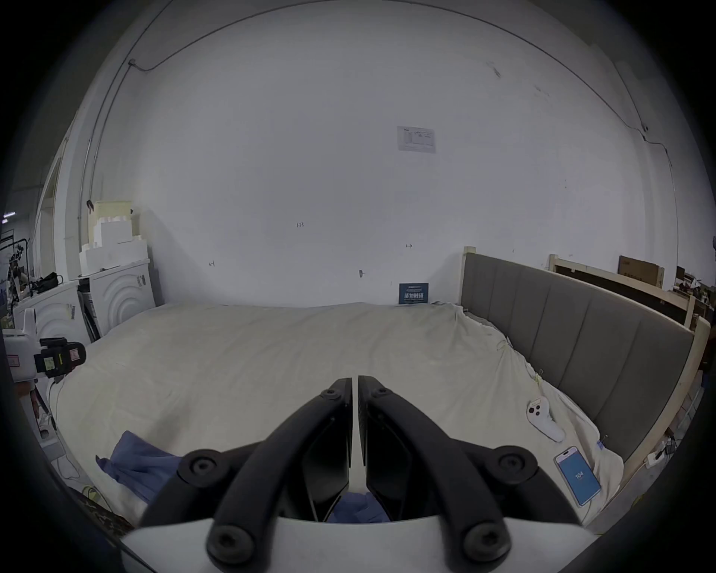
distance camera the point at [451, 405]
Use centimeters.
43.3cm

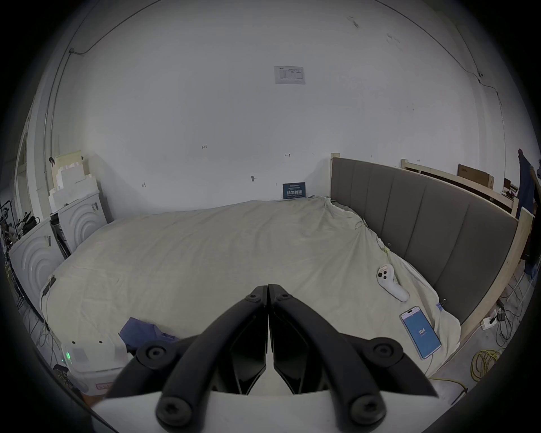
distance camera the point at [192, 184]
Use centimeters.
115.1cm

